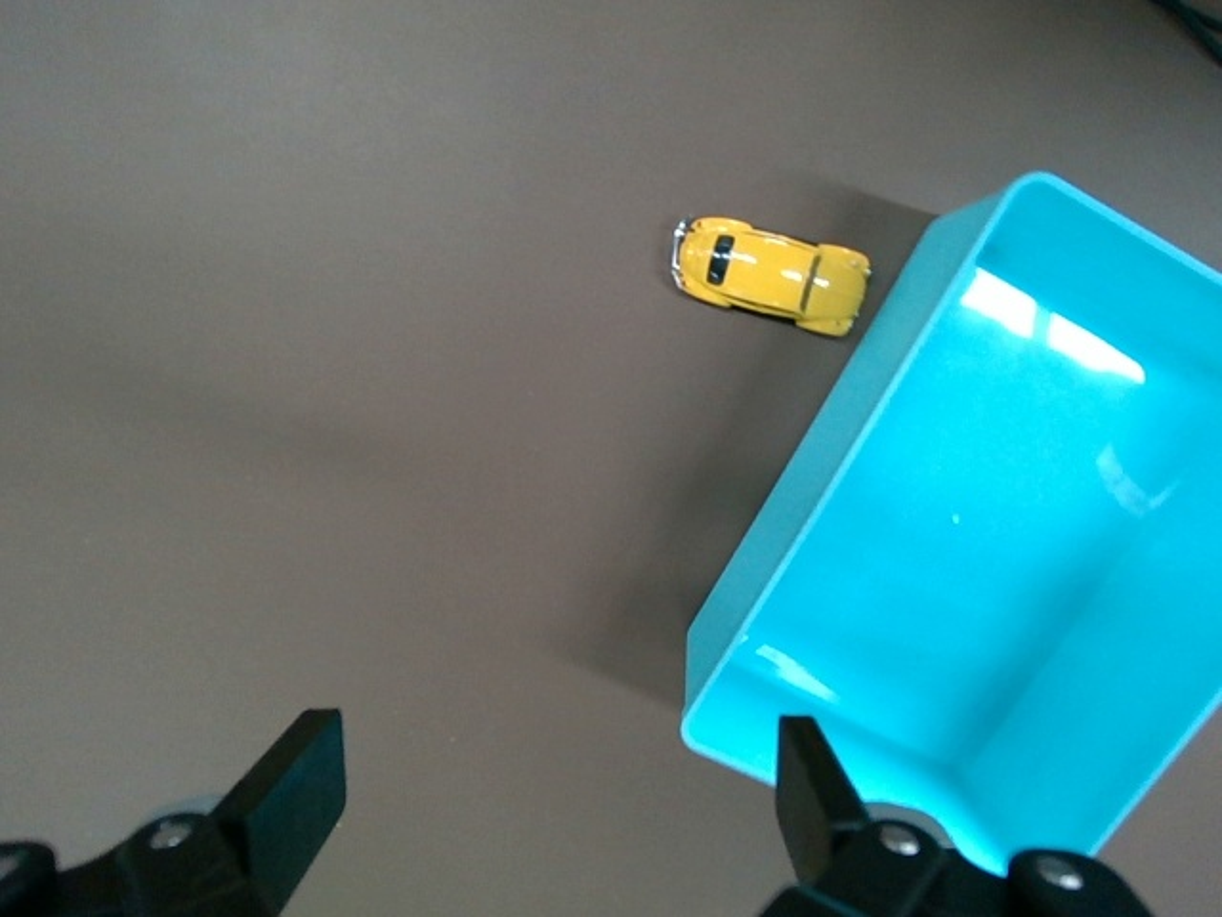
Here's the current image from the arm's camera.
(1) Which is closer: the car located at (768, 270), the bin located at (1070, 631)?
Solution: car
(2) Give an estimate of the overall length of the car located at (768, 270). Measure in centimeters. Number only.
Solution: 10.8
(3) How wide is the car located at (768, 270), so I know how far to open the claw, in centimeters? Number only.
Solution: 4.3
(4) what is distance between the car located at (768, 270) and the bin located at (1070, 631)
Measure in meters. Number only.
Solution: 0.312
